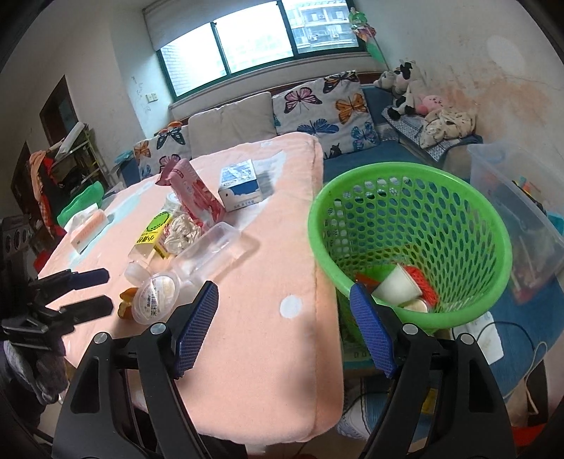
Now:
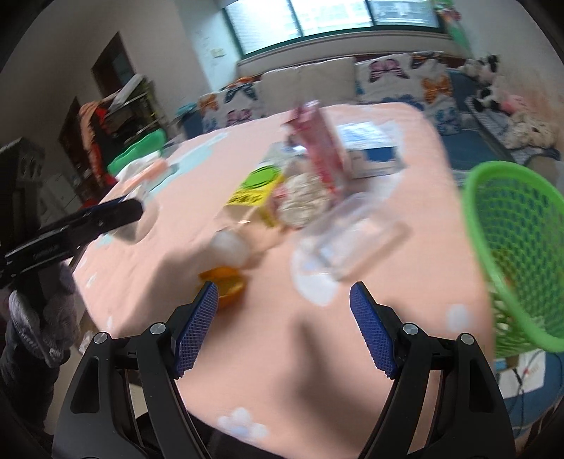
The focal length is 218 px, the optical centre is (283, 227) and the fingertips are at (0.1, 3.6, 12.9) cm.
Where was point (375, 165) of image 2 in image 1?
[244, 197]
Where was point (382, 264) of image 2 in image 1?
[232, 273]
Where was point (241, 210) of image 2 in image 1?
[145, 247]
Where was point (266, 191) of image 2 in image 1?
[159, 231]
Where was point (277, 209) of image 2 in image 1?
[164, 243]
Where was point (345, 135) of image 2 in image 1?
[223, 177]
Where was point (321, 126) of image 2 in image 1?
[189, 177]
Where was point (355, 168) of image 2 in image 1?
[227, 203]
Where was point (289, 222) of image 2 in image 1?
[172, 252]
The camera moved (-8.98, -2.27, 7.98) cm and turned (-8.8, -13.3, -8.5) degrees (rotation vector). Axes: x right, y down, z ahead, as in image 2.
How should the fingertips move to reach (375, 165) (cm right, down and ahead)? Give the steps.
In image 1: (244, 197)
Lens distortion: too large to triangulate
Depth by eye ≈ 24.8 cm
Right of the camera ≈ 11.6 cm
Down from the camera ≈ -7.8 cm
Offset = (right, down, depth) − fingertips = (11.6, -7.8, 24.8) − (0.1, 3.6, 12.9) = (11.5, -11.4, 11.9) cm
Between the fingers? no
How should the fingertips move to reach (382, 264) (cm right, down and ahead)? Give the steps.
In image 1: (232, 273)
Lens distortion: too large to triangulate
Depth by eye ≈ 17.3 cm
Right of the camera ≈ 8.6 cm
Down from the camera ≈ 3.2 cm
Offset = (right, down, depth) − fingertips = (8.6, 3.2, 17.3) − (0.1, 3.6, 12.9) = (8.5, -0.4, 4.4) cm
Between the fingers? no
